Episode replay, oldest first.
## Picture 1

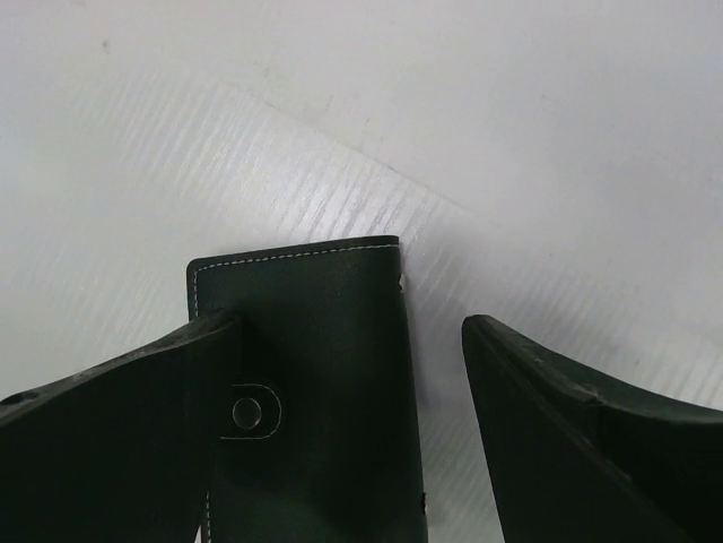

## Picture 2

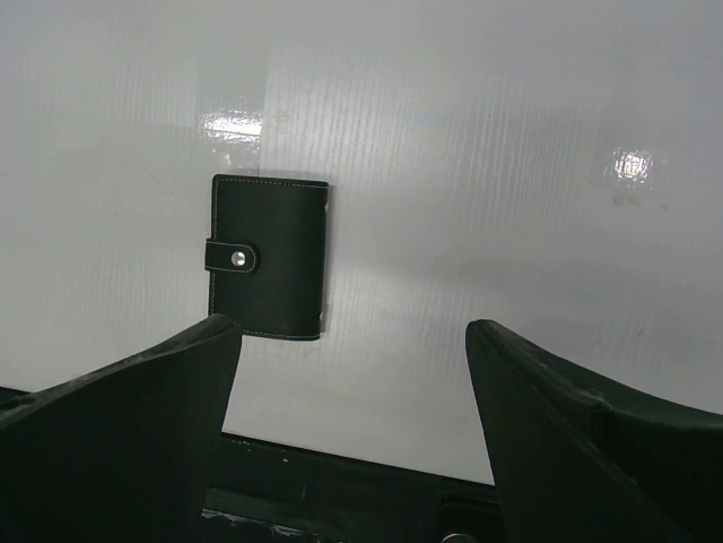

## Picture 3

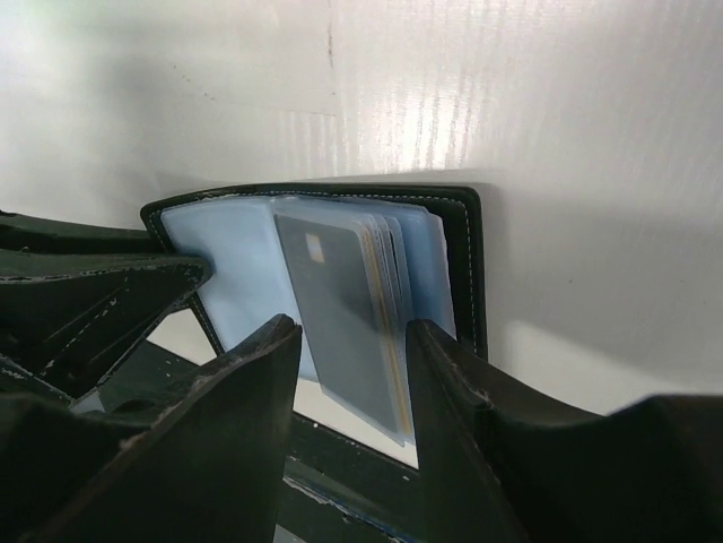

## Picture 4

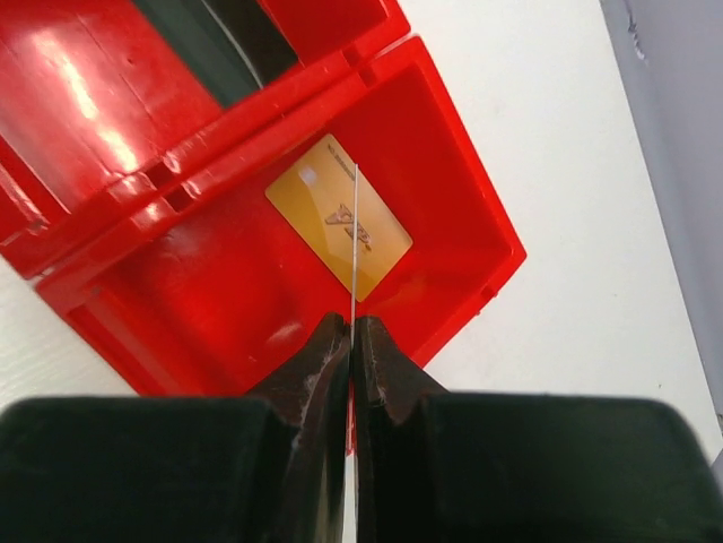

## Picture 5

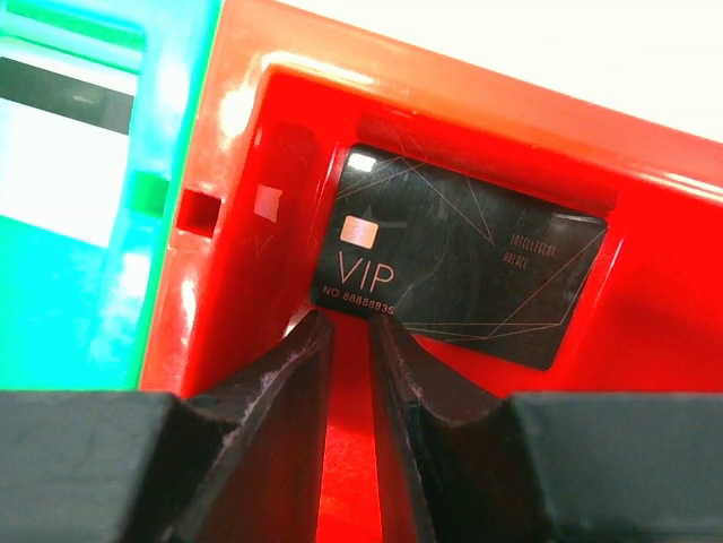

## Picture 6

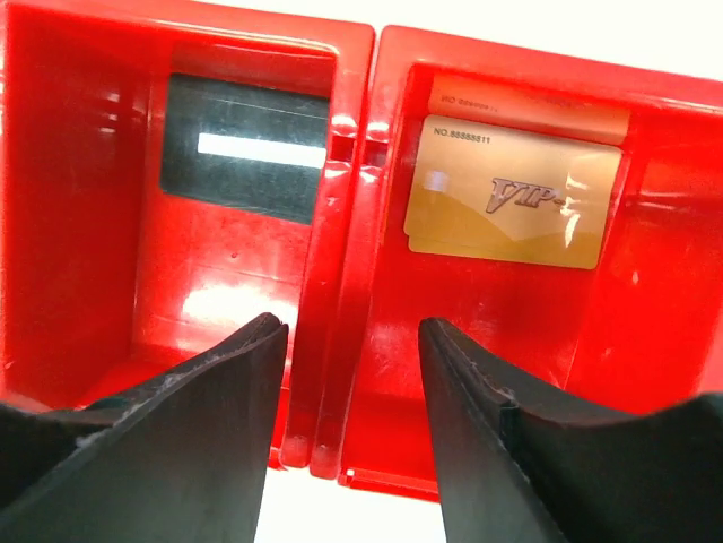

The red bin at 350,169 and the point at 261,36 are 4.6 cm apart.
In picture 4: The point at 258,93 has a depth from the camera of 15.8 cm.
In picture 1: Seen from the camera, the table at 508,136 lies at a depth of 14.5 cm.
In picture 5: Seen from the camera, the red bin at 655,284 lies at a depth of 13.2 cm.
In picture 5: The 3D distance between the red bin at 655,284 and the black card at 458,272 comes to 5.8 cm.
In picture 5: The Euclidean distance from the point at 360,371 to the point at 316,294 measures 3.1 cm.
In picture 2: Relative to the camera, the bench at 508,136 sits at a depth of 27.4 cm.
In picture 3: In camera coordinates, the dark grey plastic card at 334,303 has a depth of 16.8 cm.
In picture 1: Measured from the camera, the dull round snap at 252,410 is 13.1 cm away.
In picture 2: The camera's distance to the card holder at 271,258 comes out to 28.2 cm.
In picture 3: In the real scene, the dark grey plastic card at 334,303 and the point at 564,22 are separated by 11.3 cm, point to point.
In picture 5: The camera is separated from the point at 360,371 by 15.1 cm.
